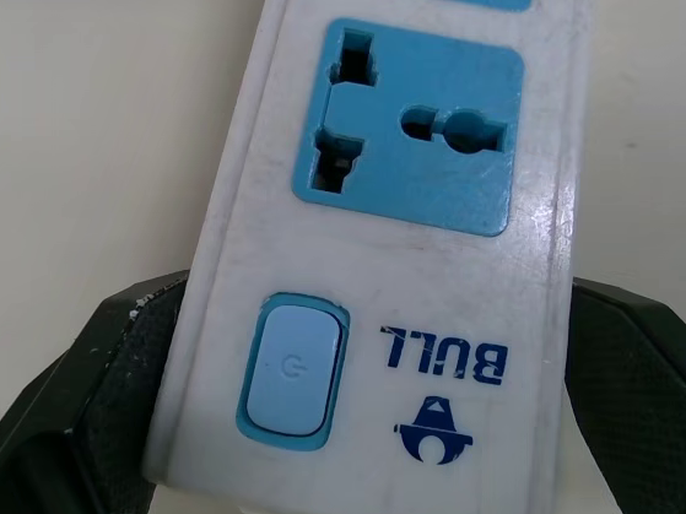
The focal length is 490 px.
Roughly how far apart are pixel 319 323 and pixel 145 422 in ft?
0.098

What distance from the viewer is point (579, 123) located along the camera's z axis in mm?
81

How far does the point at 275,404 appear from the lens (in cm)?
7.0

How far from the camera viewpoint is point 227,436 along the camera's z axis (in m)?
0.069

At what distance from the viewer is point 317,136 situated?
0.080 meters

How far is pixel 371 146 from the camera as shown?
0.258 feet

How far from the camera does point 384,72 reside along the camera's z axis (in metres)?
0.081

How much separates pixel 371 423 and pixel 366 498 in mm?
10

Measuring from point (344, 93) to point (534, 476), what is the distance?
0.214 feet

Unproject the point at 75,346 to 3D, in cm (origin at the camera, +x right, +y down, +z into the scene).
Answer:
(-3.6, 1.2, 6.4)

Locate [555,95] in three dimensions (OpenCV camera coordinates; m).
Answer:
(0.036, -0.027, 0.082)

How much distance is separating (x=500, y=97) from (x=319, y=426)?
0.060 metres

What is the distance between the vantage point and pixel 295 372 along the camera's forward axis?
7.1cm

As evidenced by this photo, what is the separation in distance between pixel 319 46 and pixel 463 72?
0.025 meters

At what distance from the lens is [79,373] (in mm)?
60

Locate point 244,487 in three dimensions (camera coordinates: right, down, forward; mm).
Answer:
(-14, 33, 68)

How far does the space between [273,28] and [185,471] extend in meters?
0.073

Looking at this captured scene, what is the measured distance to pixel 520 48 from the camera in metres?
0.083
